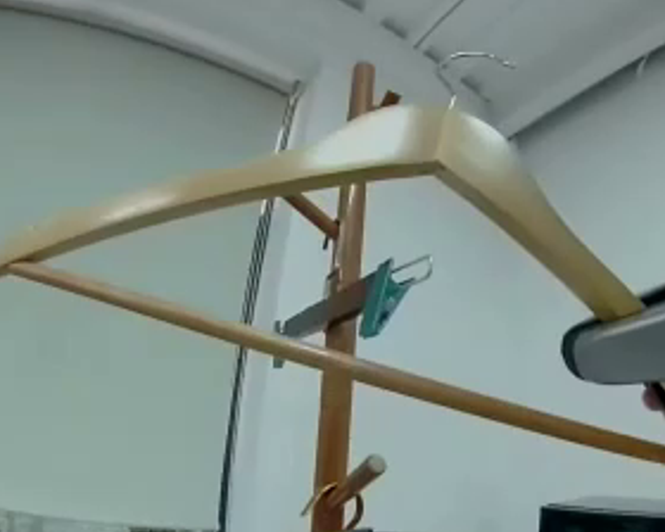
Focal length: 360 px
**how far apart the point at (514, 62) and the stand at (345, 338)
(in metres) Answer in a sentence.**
A straight line from the point at (514, 62) to the stand at (345, 338) would be 1.840 metres long.

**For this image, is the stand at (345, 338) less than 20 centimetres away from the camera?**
no

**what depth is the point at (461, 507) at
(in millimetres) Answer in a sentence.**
From where the picture was taken, the point at (461, 507) is about 999 millimetres away.

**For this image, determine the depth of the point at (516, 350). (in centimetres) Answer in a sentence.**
The point at (516, 350) lies at roughly 139.6 centimetres from the camera.

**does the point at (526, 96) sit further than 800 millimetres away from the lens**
yes

